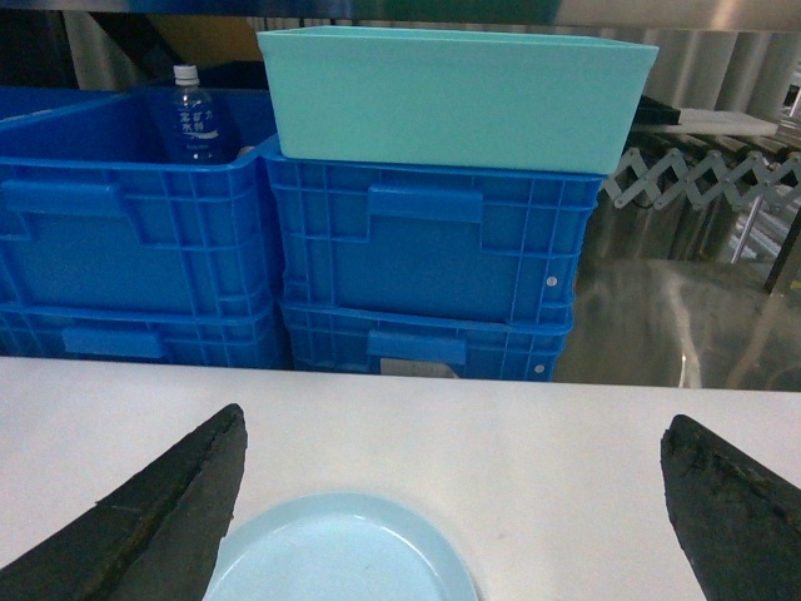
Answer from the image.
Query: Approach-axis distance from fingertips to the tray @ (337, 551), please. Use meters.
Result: 0.137
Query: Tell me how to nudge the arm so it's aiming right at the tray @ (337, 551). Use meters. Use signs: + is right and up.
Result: -0.061, -0.247
